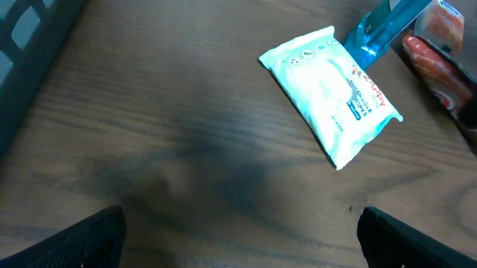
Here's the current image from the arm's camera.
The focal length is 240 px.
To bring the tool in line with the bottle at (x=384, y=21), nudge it right.
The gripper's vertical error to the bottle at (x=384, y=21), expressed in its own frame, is 68 mm up.
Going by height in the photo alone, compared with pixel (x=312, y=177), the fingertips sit lower.
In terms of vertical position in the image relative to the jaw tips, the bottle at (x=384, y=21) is further up.
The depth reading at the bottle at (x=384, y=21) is 225 mm.
